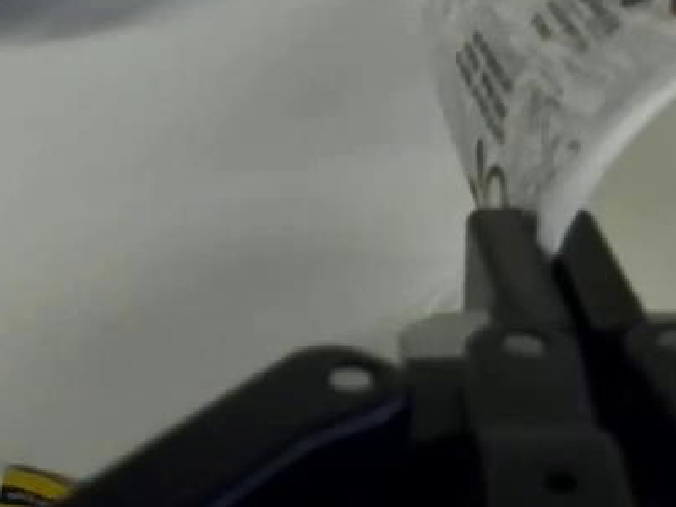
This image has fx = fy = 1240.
Input: Need depth of the spot at pixel 154,423 from the camera.
Output: approx. 36.3 centimeters
Input: Find the depth of the spot at pixel 179,4.
Output: approx. 30.1 centimeters
Input: Find the distance between the spot at pixel 169,401 and the camera.
Output: approx. 35.9 centimeters
Input: Check: the spot at pixel 340,129 nearer than 20 centimeters to camera?
Output: nope
Input: how far is the spot at pixel 186,183 from the spot at pixel 65,164 in real life
Output: approx. 3.2 centimeters
Input: Give the depth of the spot at pixel 65,164 relative to the camera.
Output: approx. 32.2 centimeters
